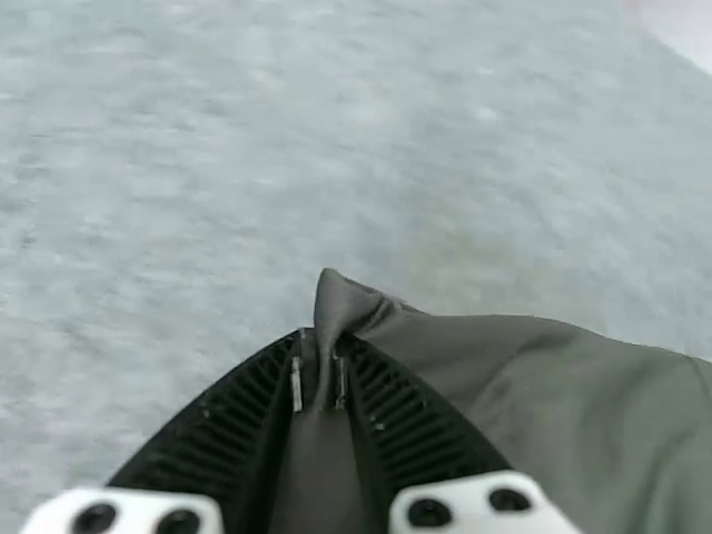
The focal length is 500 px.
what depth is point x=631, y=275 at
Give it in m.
It's 0.347 metres away.
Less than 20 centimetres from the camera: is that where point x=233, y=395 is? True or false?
true
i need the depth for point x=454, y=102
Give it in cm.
Estimated at 30.1 centimetres.
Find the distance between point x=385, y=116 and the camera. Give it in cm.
It's 28.6 centimetres away.
